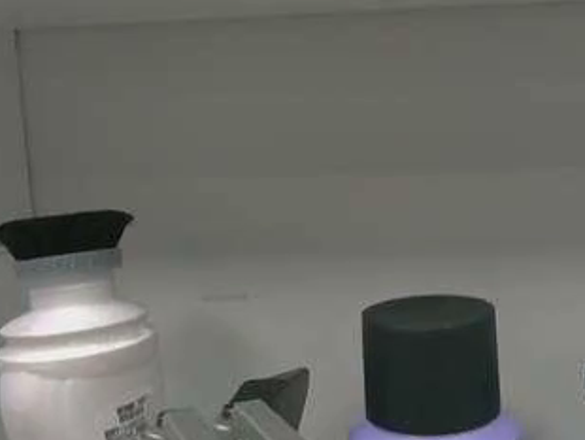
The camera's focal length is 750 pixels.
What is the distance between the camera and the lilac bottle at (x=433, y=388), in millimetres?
170 millimetres.

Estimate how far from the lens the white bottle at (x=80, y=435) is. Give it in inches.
7.6 inches.

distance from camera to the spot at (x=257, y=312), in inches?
10.2 inches.

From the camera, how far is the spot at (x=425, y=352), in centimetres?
17.0 centimetres.

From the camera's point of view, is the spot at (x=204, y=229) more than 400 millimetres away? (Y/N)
N.

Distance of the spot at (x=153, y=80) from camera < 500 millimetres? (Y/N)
Y.

